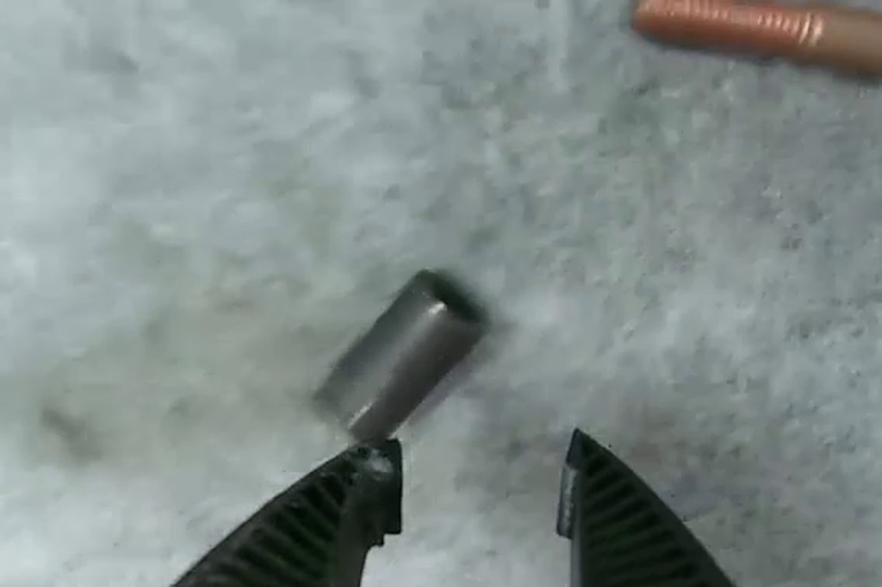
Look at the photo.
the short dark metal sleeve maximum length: 1.6 inches
